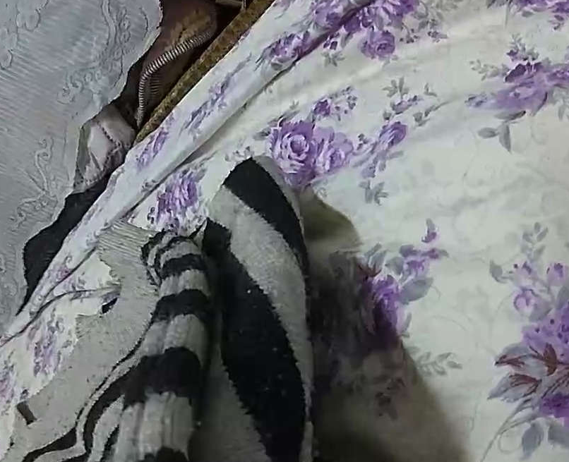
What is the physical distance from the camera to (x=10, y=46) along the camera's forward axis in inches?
15.89

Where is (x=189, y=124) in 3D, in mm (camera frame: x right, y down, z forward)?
(-60, -71, 274)

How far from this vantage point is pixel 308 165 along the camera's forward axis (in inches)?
7.30

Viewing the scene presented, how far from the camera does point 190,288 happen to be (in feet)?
0.35

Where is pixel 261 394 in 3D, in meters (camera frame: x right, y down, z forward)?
(-0.004, 0.035, 0.087)

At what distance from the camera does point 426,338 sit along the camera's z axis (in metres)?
0.10

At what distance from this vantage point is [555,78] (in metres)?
0.11

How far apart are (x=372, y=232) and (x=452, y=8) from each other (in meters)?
0.11

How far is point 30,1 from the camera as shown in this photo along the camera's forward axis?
0.38 m

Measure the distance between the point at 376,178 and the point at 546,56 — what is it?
0.255 feet

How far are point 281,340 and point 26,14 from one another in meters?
0.49

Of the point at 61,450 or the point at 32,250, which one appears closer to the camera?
the point at 61,450

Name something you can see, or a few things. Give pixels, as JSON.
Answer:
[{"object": "black-and-grey striped knit garment", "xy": [222, 371]}]

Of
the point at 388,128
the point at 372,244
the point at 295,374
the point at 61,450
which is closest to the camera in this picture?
the point at 295,374

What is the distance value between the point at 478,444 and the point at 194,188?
0.20 m

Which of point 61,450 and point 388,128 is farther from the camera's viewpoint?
point 61,450

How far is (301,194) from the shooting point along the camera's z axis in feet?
0.58

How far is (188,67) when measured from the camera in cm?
47.6
